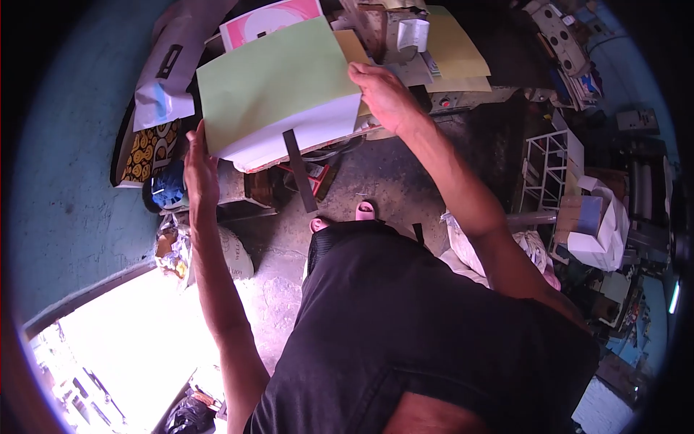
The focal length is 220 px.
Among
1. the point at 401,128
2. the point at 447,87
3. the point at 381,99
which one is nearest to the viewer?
the point at 381,99

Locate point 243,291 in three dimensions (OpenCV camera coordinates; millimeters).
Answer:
(-843, 494, 1578)

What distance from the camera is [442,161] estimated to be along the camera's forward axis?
282 mm

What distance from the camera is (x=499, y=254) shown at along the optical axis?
271mm

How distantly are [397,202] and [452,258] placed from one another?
21.89 inches

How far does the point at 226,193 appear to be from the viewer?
751 mm

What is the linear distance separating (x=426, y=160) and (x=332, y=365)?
0.936 ft

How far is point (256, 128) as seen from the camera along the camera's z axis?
0.318 meters

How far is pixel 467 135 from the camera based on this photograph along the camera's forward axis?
1564mm

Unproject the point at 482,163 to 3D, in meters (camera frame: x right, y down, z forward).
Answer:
(1.150, -0.572, 1.596)

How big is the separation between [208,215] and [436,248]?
5.178 ft

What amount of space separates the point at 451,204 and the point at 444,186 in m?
0.035

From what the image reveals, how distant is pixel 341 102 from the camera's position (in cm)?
32.5

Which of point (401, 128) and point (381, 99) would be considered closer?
point (381, 99)

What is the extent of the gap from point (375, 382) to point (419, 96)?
0.676 m

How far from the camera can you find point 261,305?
1581 millimetres

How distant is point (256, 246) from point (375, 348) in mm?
1511

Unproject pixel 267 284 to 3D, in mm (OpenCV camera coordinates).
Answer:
(-612, 408, 1556)

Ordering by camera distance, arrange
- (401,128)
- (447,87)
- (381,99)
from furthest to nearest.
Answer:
(447,87)
(401,128)
(381,99)

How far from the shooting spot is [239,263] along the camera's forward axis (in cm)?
131.7

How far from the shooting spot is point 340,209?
148.8 cm

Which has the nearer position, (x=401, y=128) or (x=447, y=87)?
(x=401, y=128)
